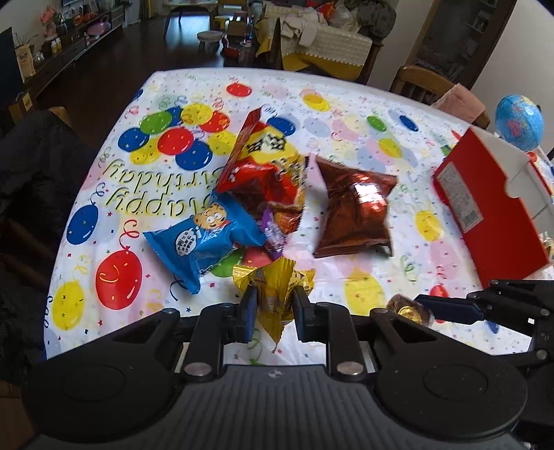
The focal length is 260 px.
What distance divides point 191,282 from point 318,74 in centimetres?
209.2

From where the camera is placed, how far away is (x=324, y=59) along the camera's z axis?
158.8 cm

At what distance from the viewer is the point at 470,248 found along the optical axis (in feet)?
0.902

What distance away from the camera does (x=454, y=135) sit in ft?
1.517

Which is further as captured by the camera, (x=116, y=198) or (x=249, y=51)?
(x=249, y=51)

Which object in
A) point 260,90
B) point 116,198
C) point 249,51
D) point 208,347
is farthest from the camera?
point 249,51

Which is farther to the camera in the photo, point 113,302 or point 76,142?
point 76,142

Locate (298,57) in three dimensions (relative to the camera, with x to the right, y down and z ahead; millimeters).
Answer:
(176, -1277, 1604)

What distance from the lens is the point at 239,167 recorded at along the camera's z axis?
0.187 meters

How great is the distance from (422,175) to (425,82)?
673 mm

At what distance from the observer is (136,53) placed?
193.4 cm

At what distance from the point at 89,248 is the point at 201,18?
424.5 centimetres

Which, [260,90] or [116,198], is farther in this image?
[260,90]

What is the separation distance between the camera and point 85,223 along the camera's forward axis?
202 mm

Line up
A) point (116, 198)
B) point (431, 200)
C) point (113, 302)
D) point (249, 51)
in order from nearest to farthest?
point (113, 302)
point (116, 198)
point (431, 200)
point (249, 51)

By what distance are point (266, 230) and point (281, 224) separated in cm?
2.5

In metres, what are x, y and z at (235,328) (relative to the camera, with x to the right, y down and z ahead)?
(-0.015, 0.037, 0.094)

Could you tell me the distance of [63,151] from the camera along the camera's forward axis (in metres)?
0.302

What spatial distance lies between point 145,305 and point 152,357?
0.139m

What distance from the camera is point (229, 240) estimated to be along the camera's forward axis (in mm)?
190

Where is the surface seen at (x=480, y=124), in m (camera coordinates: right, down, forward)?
(0.798, -0.411, 0.705)

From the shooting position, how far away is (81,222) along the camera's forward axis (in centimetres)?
20.1

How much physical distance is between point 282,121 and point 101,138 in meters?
1.432
